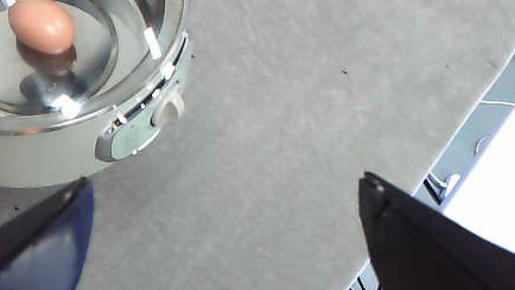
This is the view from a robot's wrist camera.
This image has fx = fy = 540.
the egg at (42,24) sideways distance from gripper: 0.15 m left
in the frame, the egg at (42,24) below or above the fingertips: above
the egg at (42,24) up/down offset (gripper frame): 0.04 m down
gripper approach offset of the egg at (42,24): 0.31 m
